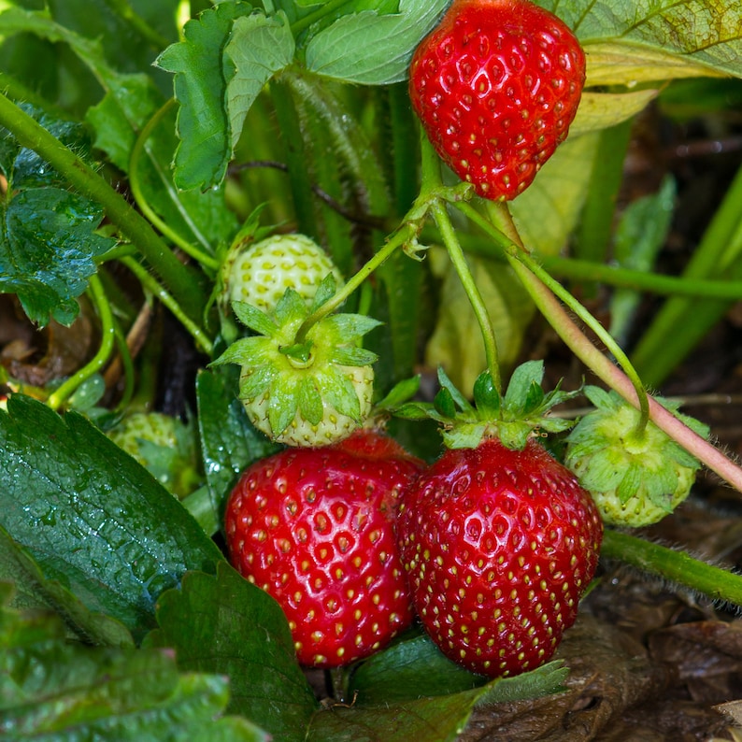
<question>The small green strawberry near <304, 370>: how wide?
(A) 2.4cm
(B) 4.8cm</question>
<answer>A</answer>
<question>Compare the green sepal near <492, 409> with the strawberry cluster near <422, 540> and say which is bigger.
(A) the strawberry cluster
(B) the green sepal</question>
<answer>A</answer>
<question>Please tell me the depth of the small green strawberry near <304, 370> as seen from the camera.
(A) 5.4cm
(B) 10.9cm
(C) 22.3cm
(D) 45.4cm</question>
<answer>C</answer>
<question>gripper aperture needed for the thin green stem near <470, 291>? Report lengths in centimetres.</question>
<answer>0.2cm</answer>
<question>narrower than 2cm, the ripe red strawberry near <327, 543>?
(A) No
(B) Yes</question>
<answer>A</answer>
